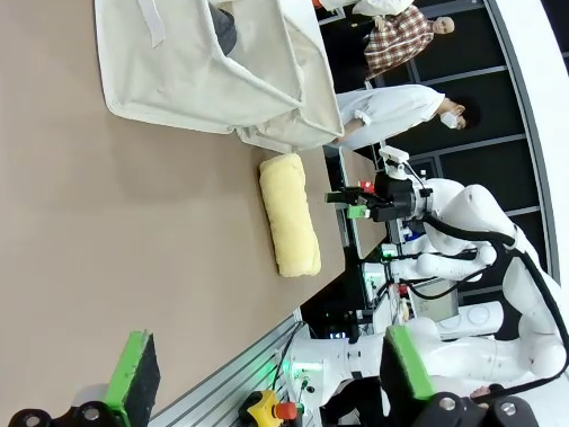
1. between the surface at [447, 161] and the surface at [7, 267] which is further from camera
surface at [447, 161]
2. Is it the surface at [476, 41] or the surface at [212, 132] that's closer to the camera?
surface at [212, 132]
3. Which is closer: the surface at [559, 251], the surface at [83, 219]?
surface at [83, 219]
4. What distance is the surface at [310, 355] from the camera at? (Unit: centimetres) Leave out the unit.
102
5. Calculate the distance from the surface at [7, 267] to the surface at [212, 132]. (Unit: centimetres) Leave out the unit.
39
